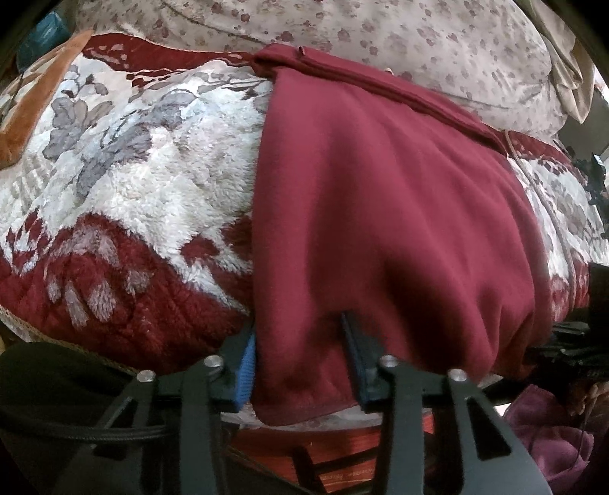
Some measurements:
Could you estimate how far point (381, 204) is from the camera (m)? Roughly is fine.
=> 0.12 m, roughly.
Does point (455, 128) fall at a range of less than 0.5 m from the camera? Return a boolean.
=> True
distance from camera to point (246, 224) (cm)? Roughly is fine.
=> 13 cm.
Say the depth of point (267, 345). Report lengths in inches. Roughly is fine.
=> That's 4 in.
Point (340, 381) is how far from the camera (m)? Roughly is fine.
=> It's about 0.10 m away.
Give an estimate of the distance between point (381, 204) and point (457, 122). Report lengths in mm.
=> They're about 276 mm apart.
